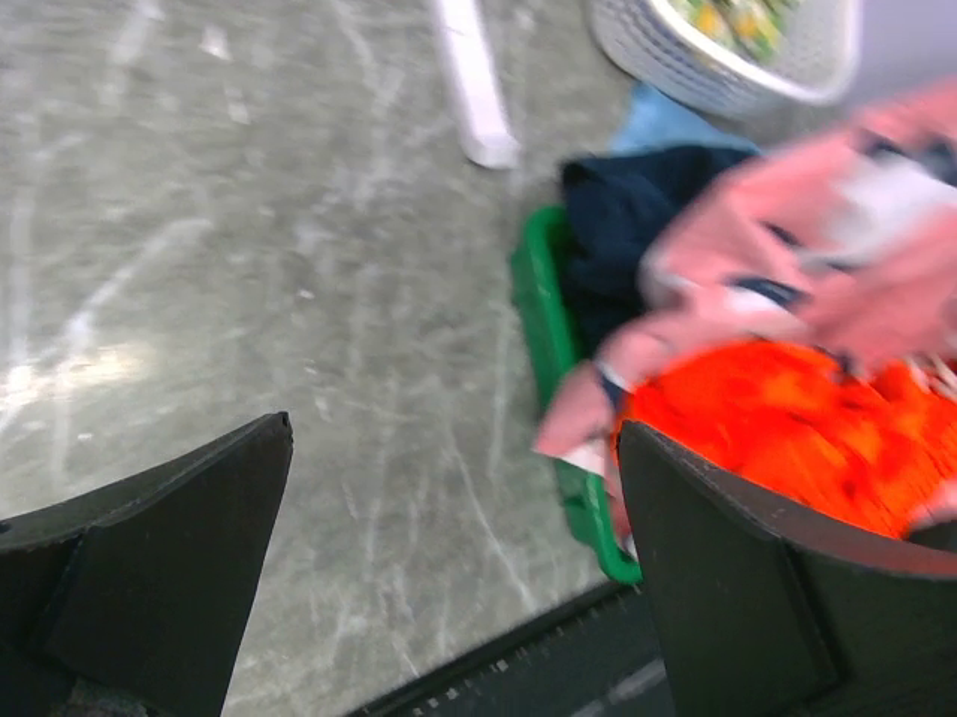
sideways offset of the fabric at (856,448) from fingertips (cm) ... right 22.5
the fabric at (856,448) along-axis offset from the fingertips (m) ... 0.097
